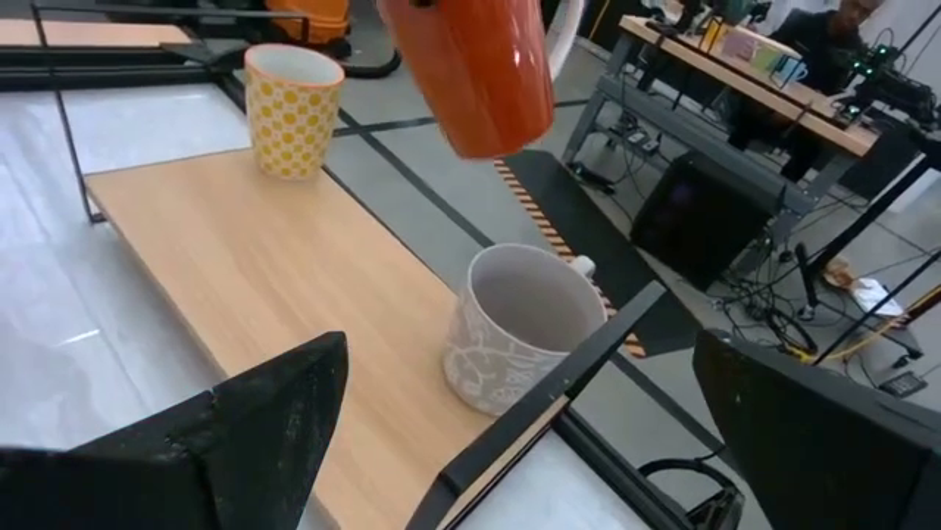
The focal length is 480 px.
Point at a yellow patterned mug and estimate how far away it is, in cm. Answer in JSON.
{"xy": [291, 89], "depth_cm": 39.8}
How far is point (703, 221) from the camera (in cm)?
212.0
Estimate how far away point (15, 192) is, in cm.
40.9
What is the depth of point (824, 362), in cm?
214.2
